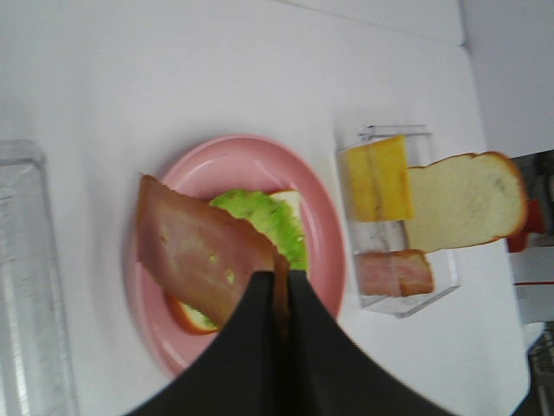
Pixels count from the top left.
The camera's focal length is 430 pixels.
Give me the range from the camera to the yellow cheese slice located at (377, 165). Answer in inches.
Roughly 17.0in from the viewpoint.

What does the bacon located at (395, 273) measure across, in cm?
About 4.3cm, judging by the image.

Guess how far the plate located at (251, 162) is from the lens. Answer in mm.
Close to 380mm.

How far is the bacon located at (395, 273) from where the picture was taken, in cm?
Approximately 42.6cm.

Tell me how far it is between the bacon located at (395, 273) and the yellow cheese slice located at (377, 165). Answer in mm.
approx 109mm

